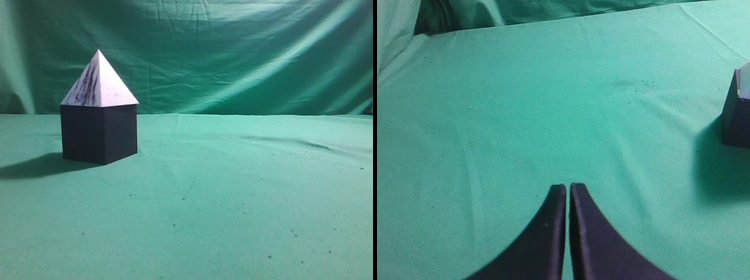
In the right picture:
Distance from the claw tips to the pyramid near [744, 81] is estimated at 27.1 cm.
